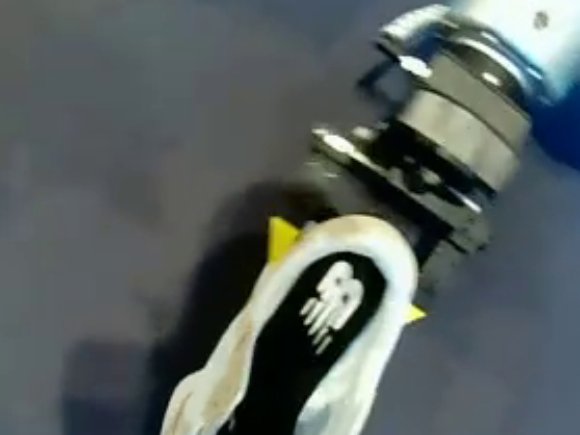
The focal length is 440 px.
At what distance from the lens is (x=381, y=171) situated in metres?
0.27

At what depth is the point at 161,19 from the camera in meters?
0.35

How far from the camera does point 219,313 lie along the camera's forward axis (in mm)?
320

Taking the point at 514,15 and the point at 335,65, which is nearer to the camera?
the point at 514,15

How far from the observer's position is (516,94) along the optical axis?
232 mm

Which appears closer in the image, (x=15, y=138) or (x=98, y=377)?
(x=98, y=377)

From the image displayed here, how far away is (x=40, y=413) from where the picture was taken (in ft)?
0.98

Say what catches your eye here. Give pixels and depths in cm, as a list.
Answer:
- black insole (310,325): 28.5 cm

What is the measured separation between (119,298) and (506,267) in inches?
12.42

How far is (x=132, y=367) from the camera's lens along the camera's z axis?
310 millimetres

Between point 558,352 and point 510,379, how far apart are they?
5.7 centimetres

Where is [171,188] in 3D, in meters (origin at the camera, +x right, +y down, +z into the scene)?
(-0.091, -0.025, 0.331)

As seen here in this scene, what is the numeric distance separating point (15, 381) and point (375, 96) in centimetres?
38.2

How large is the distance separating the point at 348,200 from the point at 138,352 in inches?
7.58

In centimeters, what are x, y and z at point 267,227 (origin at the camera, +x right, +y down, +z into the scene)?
(-1.7, 0.8, 33.1)

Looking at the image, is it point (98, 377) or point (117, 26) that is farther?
point (117, 26)

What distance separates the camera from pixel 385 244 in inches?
8.63

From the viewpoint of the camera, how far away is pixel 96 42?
34.6 centimetres
